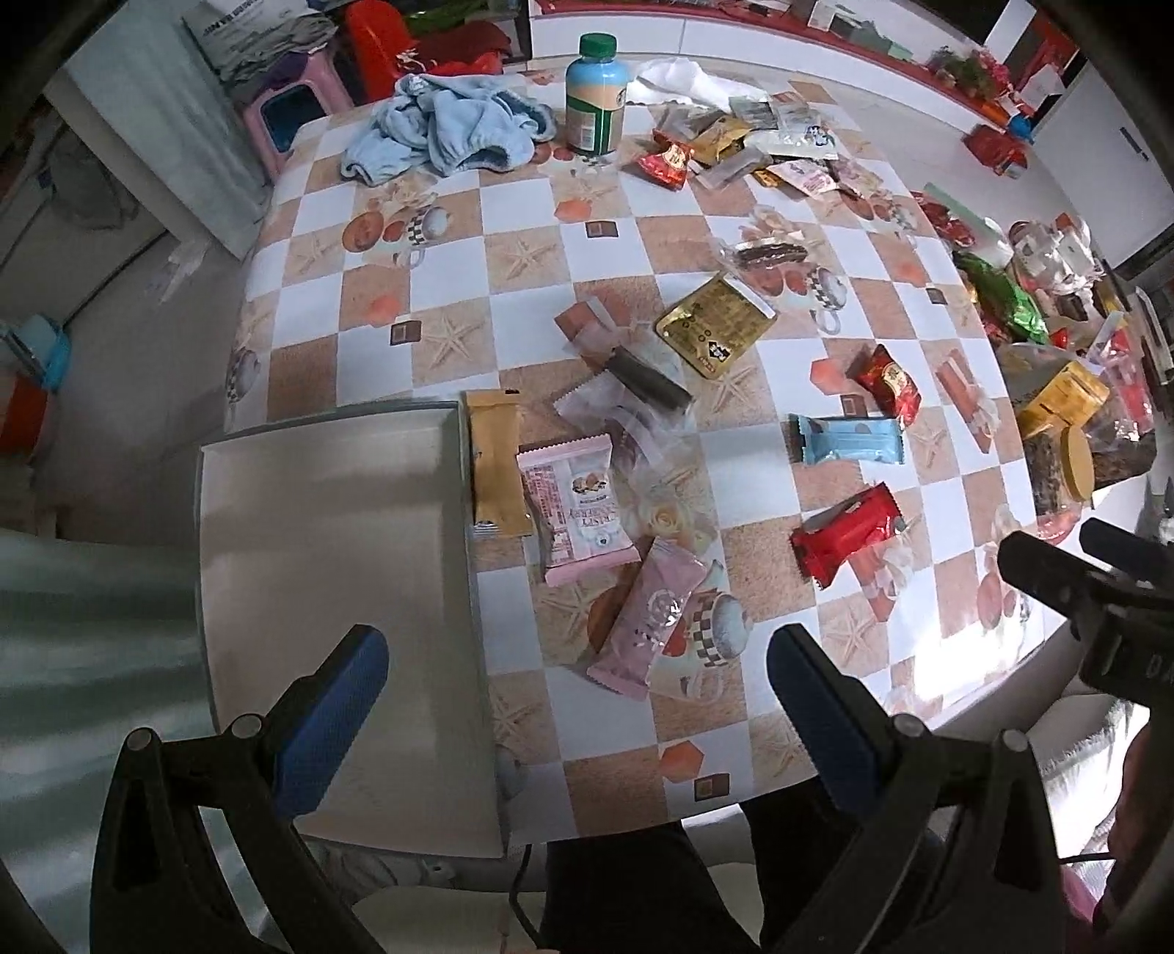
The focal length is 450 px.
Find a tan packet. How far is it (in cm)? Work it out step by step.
Pixel: (497, 470)
Opposite edges: (490, 389), (506, 536)
Apparent span = √((506 − 490)² + (536 − 389)²) = 148 px
Actual span ≈ 9.8 cm
Distance from the camera = focal length × actual span / apparent span = 450 × 9.8 / 148 = 29.8 cm
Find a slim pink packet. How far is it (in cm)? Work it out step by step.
Pixel: (652, 616)
Opposite edges: (612, 690), (683, 548)
Apparent span = √((683 − 612)² + (690 − 548)²) = 159 px
Actual span ≈ 10.1 cm
Distance from the camera = focal length × actual span / apparent span = 450 × 10.1 / 159 = 28.6 cm
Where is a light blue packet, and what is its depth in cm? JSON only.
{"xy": [847, 438], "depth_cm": 28.7}
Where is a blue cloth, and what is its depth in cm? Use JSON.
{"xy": [447, 128], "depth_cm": 28.8}
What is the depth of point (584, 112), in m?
0.290
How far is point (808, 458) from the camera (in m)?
0.292
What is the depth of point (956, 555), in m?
0.289
